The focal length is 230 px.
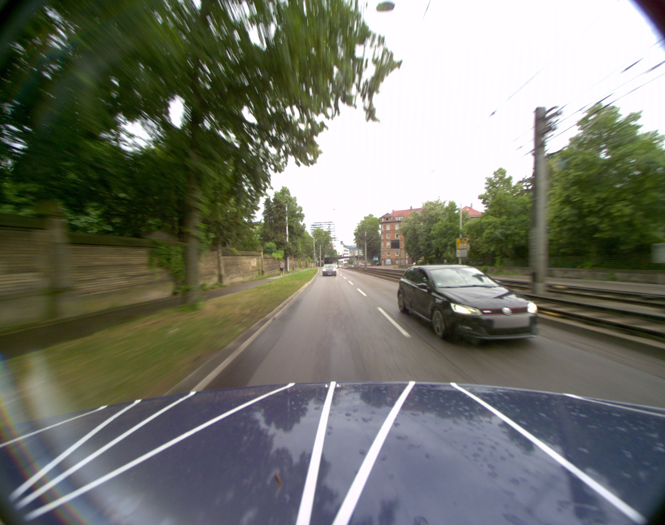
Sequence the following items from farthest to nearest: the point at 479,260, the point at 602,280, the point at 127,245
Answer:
1. the point at 479,260
2. the point at 602,280
3. the point at 127,245

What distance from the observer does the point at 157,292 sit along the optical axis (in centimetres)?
981

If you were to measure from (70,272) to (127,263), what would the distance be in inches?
71.3

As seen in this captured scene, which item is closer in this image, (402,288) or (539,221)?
(402,288)

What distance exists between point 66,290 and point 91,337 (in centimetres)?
220

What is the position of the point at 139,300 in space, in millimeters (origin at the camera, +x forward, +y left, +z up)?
(8872, 7388, -1322)

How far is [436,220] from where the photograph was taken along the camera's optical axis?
42.8 metres

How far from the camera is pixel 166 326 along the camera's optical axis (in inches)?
223

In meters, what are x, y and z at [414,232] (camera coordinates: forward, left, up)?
(54.01, -18.76, 7.57)

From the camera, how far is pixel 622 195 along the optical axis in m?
16.4

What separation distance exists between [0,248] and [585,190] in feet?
97.4

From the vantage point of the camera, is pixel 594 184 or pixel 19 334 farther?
pixel 594 184

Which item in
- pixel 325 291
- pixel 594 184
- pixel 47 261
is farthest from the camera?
pixel 594 184

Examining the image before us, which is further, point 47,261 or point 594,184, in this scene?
point 594,184

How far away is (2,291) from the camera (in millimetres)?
5255

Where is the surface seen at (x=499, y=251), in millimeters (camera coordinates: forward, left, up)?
(28932, -20591, 1705)

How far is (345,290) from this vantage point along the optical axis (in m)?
14.3

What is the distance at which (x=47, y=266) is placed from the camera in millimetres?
6018

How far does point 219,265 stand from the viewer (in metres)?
14.8

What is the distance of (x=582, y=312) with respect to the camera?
683 cm

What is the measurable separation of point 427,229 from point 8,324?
48.3 metres

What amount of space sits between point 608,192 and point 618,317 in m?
17.9

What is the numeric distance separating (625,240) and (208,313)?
1045 inches
